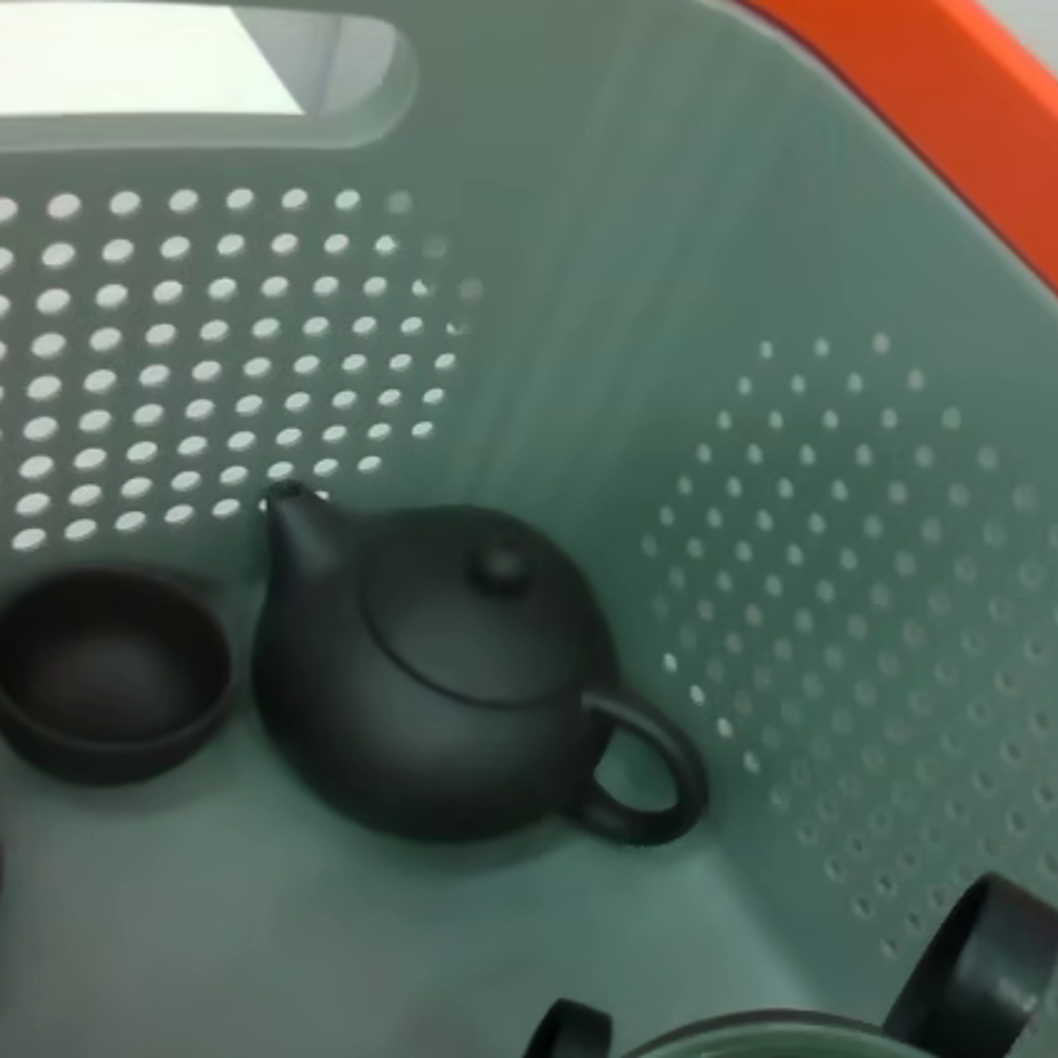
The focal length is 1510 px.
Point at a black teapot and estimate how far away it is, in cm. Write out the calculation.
Location: (437, 687)
Edges: (471, 837), (499, 511)
Size in pixels = √((499 − 471)² + (837 − 511)²) = 327 px
True size ≈ 7.3 cm
Depth = focal length × true size / size in pixels = 1510 × 7.3 / 327 = 33.7 cm
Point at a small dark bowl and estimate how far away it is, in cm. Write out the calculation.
Location: (106, 669)
Edges: (108, 570), (108, 784)
Size in pixels = 784 − 570 = 214 px
True size ≈ 4.6 cm
Depth = focal length × true size / size in pixels = 1510 × 4.6 / 214 = 32.5 cm
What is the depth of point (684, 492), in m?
0.34
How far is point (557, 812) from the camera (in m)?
0.35
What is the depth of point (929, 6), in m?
0.26
